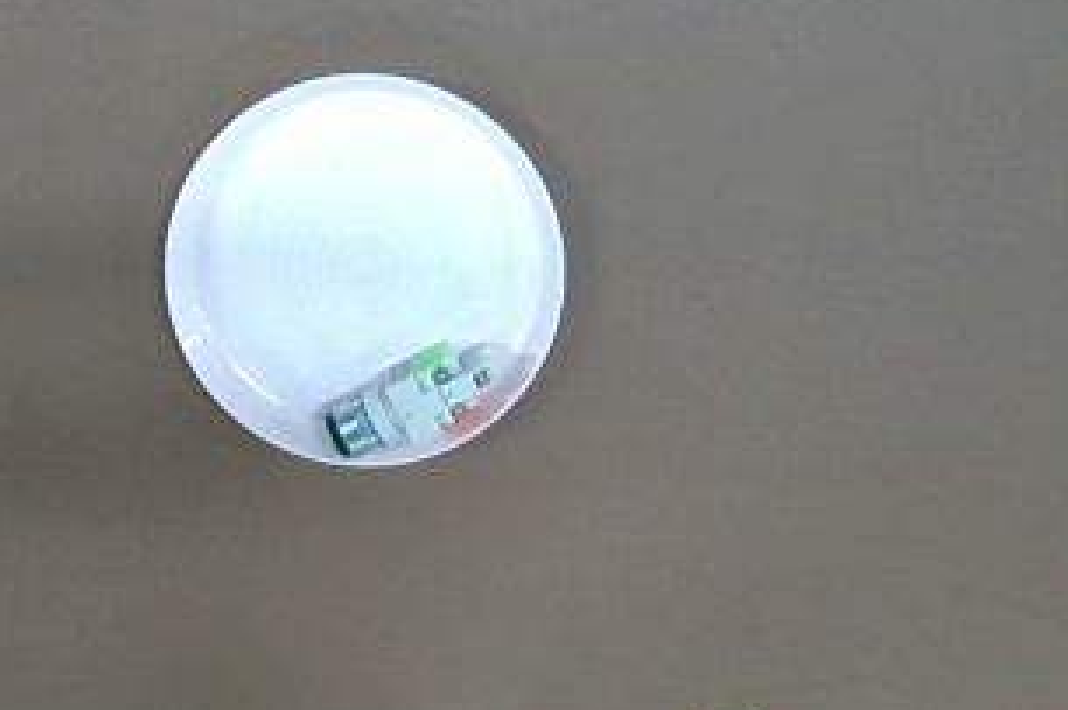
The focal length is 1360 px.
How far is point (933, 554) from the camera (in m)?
0.65
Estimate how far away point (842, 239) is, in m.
0.63
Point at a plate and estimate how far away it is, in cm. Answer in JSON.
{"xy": [358, 229], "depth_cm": 63.6}
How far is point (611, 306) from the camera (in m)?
0.64
